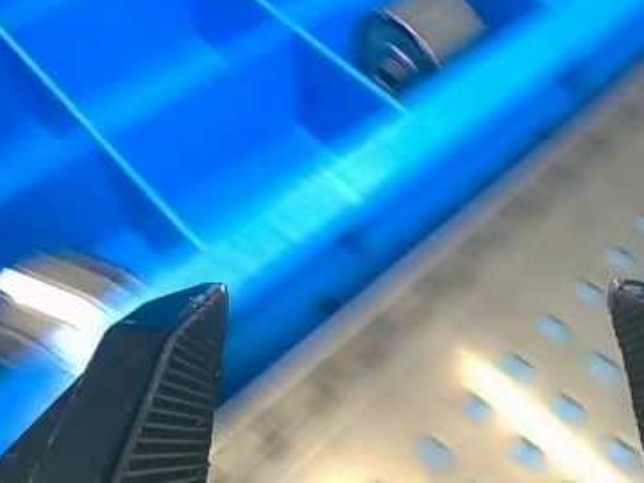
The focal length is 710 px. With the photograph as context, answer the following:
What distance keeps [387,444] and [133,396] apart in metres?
0.108

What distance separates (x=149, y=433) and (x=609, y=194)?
173 mm

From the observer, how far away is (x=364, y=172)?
0.455ft

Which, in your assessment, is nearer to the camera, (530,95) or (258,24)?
(530,95)

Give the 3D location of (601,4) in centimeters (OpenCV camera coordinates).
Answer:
(7.0, -5.9, 17.2)

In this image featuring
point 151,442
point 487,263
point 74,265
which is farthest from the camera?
point 487,263

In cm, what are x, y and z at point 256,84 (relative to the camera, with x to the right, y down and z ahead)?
(-1.7, -4.2, 18.9)

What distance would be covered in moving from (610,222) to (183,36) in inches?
5.63

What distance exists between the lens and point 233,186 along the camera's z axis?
0.204 metres

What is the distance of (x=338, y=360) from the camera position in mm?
176

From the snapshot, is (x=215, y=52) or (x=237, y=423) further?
(x=215, y=52)

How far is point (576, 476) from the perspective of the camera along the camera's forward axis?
0.536ft

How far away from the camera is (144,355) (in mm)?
75

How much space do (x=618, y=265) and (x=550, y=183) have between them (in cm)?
3.1

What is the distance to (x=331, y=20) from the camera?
0.198 metres

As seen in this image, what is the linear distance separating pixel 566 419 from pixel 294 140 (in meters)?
0.106

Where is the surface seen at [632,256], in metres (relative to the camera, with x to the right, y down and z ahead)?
(0.087, 0.004, 0.195)

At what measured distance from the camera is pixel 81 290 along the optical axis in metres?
0.145

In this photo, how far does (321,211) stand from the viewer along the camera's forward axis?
13.3 cm

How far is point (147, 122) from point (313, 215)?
62 mm

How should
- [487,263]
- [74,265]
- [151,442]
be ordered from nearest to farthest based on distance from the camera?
[151,442]
[74,265]
[487,263]

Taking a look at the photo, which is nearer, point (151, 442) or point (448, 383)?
point (151, 442)

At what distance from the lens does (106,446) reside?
0.065m
